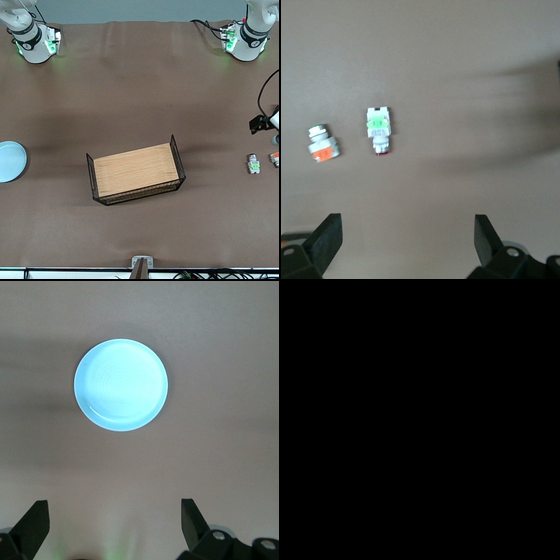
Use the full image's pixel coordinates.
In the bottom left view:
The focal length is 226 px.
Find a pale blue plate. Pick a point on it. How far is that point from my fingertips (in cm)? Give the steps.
Where the fingertips would meet: pixel (115, 503), depth ≈ 16.4 cm
Pale blue plate: pixel (120, 385), depth ≈ 45.8 cm
Ahead = object depth - fingertip depth = 45.8 - 16.4 = 29.4 cm
Right of the fingertips ≈ -0.8 cm
Down from the fingertips ≈ -13.3 cm
Distance = sqrt(ahead^2 + right^2 + down^2) = sqrt(29.4^2 + (-0.8)^2 + (-13.3)^2) = 32.3 cm
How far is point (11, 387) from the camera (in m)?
0.45
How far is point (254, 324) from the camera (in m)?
0.42
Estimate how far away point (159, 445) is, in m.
0.51
